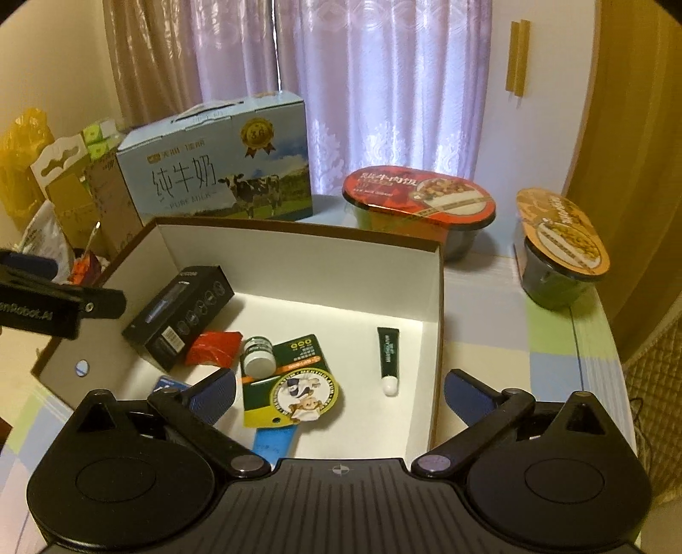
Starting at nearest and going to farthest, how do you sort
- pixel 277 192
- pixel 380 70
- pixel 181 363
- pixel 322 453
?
pixel 322 453 < pixel 181 363 < pixel 277 192 < pixel 380 70

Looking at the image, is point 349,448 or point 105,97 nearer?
point 349,448

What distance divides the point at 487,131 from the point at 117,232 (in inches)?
55.95

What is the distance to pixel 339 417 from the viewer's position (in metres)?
0.283

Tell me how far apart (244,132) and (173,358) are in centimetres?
30.0

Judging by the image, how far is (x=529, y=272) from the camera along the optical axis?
1.150 feet

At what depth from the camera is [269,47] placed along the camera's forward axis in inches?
39.05

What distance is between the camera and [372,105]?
113.1 cm

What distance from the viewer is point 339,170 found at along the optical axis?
4.479 ft

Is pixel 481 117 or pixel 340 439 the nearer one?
pixel 340 439

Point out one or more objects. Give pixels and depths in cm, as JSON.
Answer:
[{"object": "red lid", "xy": [419, 200], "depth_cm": 37.9}, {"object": "orange lid", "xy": [562, 230], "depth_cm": 33.6}, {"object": "white cap", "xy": [390, 386], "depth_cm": 29.3}, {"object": "small white-capped jar", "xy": [258, 356], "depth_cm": 29.4}]

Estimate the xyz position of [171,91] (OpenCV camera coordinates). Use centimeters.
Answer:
(-82.5, -99.3, 116.6)

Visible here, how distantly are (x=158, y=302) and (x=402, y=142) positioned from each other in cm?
118.7

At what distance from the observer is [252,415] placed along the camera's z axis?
267 millimetres

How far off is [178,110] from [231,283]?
1.377 meters

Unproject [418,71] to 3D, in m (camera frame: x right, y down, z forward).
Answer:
(0.302, -0.851, 0.974)

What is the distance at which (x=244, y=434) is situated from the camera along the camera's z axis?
256 millimetres

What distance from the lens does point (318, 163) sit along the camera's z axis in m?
1.349
